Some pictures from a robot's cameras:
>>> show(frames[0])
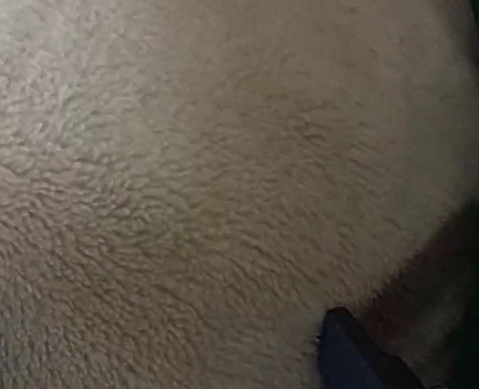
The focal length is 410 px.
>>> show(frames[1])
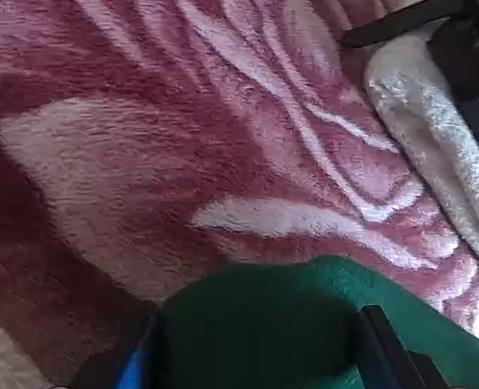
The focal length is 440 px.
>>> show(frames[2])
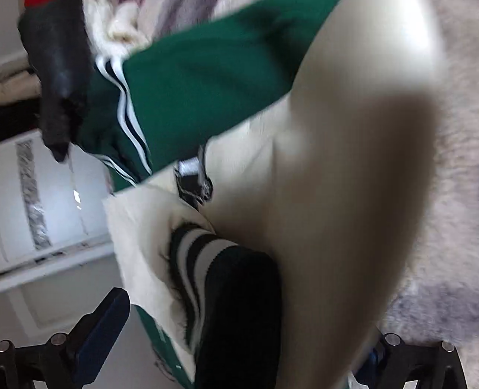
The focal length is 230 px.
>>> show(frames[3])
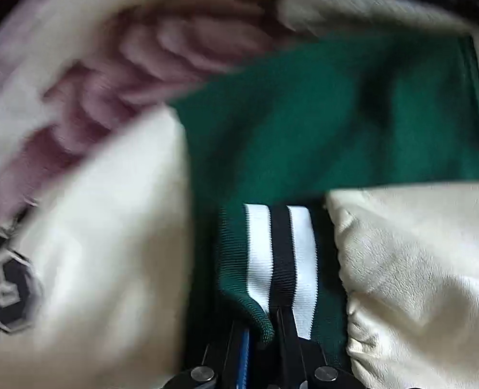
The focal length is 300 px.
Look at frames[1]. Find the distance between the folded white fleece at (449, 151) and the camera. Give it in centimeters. 28.4
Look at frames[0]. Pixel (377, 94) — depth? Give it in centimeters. 13.0
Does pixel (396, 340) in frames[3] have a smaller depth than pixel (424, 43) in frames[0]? Yes.
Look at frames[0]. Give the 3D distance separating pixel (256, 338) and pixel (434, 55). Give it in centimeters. 12.5
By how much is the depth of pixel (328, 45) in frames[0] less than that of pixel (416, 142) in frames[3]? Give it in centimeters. 2.9
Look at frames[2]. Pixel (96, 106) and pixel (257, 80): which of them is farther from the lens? pixel (96, 106)
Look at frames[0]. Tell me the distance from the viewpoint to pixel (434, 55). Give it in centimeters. 14.6
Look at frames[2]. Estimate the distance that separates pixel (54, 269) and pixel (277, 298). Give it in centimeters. 185.1
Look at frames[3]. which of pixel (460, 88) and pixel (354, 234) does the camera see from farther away pixel (460, 88)
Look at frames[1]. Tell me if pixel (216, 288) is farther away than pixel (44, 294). No.
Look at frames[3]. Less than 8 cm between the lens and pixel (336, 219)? No.
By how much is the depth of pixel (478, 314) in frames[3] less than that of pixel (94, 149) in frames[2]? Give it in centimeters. 22.0
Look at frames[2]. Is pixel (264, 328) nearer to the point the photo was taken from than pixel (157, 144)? Yes.
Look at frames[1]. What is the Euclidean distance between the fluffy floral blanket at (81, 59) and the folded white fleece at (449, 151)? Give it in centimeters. 24.5
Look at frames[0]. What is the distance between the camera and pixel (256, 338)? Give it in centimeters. 10.5
